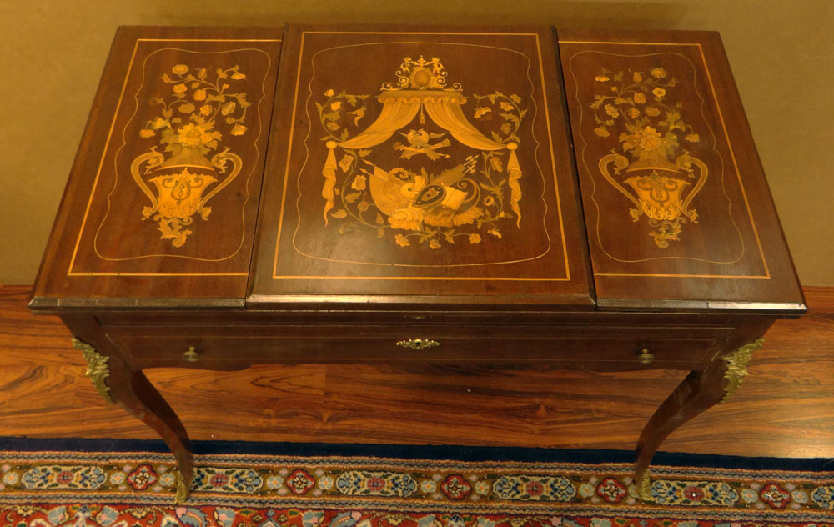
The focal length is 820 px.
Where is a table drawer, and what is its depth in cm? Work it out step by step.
Pixel: (420, 346)
Opposite edges: (112, 338), (720, 342)
Span in the image = √((720 − 112)² + (342 − 338)²) = 608 px
True span ≈ 75.9 cm
Distance = focal length × true span ÷ span in the image = 820 × 75.9 ÷ 608 = 102.4 cm
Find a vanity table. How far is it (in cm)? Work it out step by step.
Pixel: (415, 212)
Opposite edges: (59, 212), (771, 212)
Span in the image = 771 − 59 = 712 px
True span ≈ 87.2 cm
Distance = focal length × true span ÷ span in the image = 820 × 87.2 ÷ 712 = 100.4 cm
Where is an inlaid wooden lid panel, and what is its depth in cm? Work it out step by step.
Pixel: (420, 172)
Opposite edges: (268, 162), (573, 179)
Span in the image = √((573 − 268)² + (179 − 162)²) = 305 px
True span ≈ 37.5 cm
Distance = focal length × true span ÷ span in the image = 820 × 37.5 ÷ 305 = 100.8 cm
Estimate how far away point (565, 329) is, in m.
0.985
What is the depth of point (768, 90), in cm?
128.5
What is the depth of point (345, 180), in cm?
99.6
